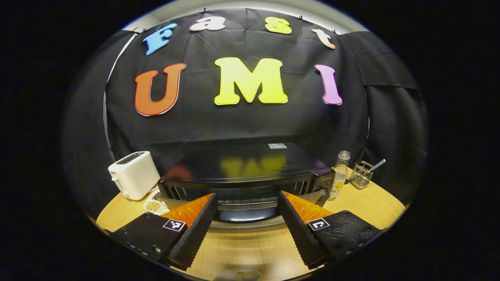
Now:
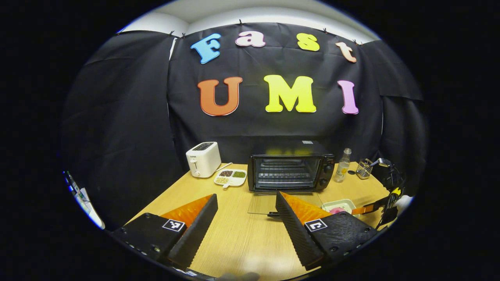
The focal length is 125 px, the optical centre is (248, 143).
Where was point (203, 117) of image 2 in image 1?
[137, 118]
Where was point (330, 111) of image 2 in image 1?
[307, 100]
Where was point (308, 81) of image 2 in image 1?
[275, 64]
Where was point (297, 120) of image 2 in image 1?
[261, 115]
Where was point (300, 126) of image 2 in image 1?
[266, 123]
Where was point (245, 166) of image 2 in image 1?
hidden
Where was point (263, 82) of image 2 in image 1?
[214, 67]
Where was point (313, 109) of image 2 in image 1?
[283, 99]
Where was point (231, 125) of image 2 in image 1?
[169, 128]
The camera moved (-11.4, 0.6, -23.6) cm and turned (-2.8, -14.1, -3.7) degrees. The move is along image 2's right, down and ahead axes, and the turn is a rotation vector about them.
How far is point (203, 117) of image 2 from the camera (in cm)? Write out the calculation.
Same point in image 1: (137, 118)
Lens distortion: too large to triangulate
Depth ≈ 76.8 cm
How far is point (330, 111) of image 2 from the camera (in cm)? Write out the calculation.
Same point in image 1: (307, 100)
Lens distortion: too large to triangulate
Depth ≈ 67.7 cm
